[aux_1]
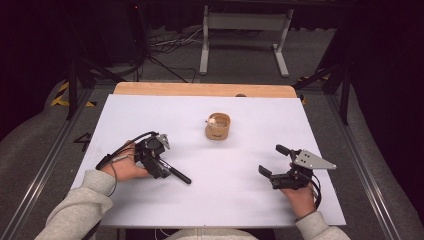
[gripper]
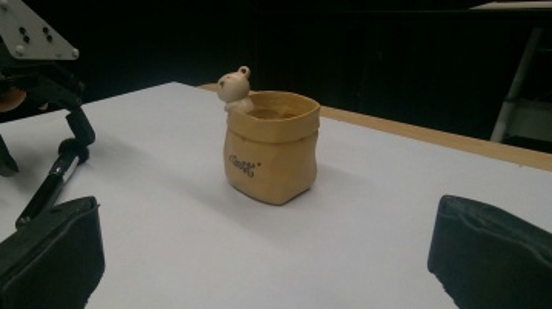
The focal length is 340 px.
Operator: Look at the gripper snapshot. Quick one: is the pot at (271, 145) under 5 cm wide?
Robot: no
